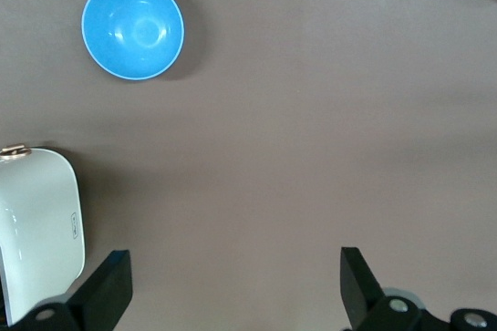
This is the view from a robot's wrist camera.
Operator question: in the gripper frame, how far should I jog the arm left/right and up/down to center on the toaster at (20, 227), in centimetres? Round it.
left: 28 and down: 9
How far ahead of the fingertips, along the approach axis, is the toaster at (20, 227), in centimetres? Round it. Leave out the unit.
25
